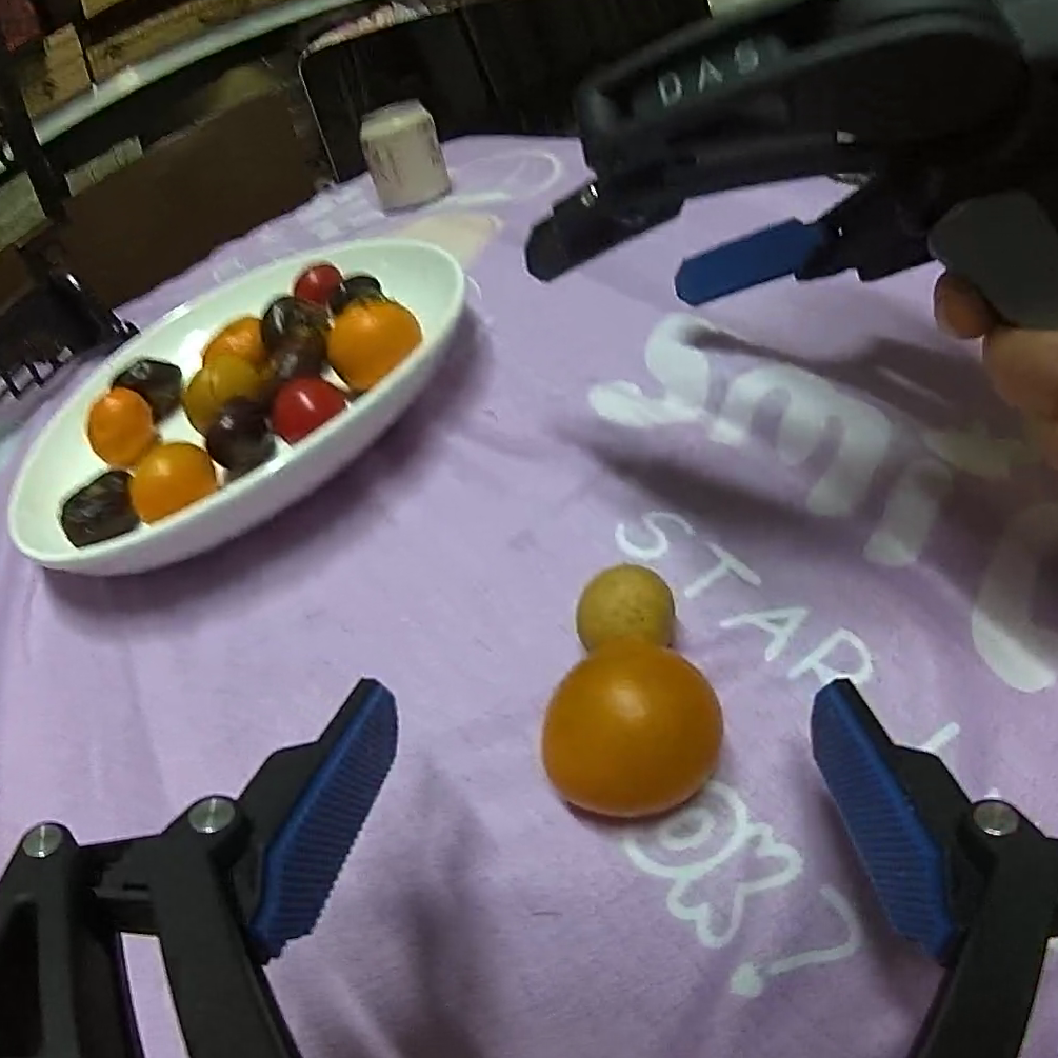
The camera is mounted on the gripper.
> If this image had been mistakenly mirrored left-to-right, on which side of the small yellow fruit located at (x=627, y=602) would the dark fruit located at (x=101, y=513) appear, right or left?
[A] left
[B] right
B
> From the point of view of a person staring straight into this camera, is the dark fruit located at (x=101, y=513) toward their left or right?
[A] right
[B] left
A
> With y measured upward from the image's bottom edge, which of the dark fruit located at (x=101, y=513) or the orange located at (x=633, y=726) comes first when sorting by y ascending?
[A] the dark fruit
[B] the orange
B
